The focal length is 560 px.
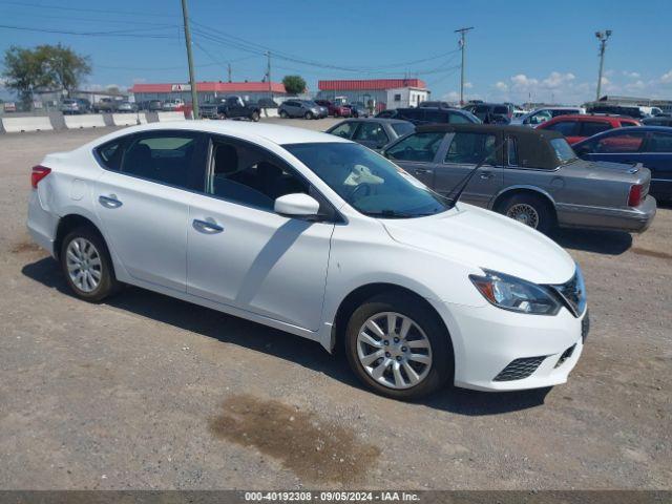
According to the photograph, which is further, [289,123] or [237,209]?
[289,123]

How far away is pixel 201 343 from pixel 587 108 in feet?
106

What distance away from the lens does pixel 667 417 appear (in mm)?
3615

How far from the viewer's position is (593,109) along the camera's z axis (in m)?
28.4

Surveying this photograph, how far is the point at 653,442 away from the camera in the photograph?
11.0 feet

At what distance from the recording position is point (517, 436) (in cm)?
337

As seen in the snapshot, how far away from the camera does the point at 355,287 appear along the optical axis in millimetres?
3650

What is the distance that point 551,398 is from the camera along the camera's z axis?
12.5 feet

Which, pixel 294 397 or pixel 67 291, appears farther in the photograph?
pixel 67 291

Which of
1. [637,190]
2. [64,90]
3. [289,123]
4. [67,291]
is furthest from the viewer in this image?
[64,90]

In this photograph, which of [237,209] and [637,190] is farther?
[637,190]

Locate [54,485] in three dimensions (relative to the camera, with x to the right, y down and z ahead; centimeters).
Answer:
(-141, 117, 280)

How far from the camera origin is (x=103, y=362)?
4062 mm

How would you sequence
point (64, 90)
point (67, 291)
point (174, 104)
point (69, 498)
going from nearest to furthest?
1. point (69, 498)
2. point (67, 291)
3. point (174, 104)
4. point (64, 90)

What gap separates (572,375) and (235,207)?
2.79 metres

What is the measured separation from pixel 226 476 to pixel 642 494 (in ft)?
7.08

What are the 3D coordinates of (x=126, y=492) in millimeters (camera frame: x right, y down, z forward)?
(-1038, 1194, 2773)

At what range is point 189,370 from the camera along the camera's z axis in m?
4.01

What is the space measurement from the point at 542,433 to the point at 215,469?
1.95m

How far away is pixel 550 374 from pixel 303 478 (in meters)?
1.69

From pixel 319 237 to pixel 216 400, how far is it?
1260 millimetres

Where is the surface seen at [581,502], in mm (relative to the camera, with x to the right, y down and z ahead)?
(1234, 1261, 2818)

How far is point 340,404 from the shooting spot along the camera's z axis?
363cm
